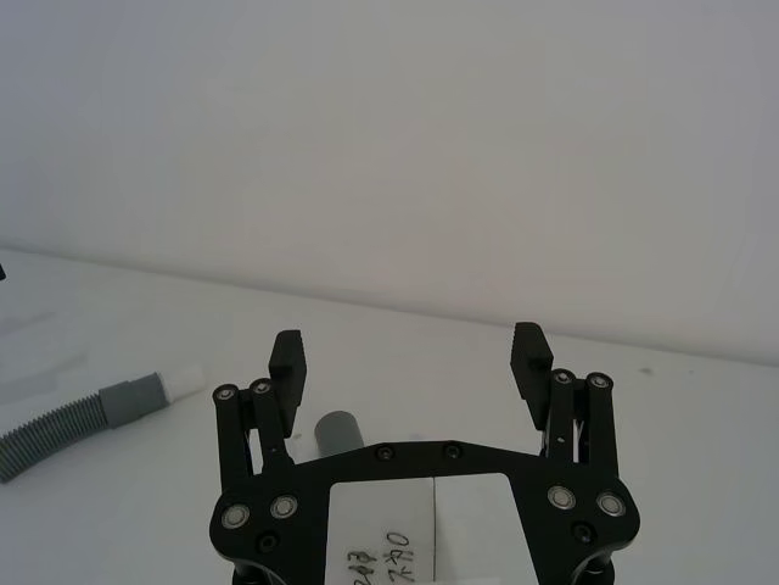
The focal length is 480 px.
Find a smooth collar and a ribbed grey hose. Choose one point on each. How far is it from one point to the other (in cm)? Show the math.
Smooth collar: at (133, 401), depth ~ 30.6 cm
Ribbed grey hose: at (49, 427), depth ~ 29.0 cm
Offset across the image ~ 4.5 cm
Depth offset = 30.6 - 29.0 = 1.6 cm
Distance = sqrt(offset across the image**2 + depth offset**2) = sqrt(4.5**2 + 1.6**2) = 4.8 cm
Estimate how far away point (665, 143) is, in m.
0.343
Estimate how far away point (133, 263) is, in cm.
48.8
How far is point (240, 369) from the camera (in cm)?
37.2
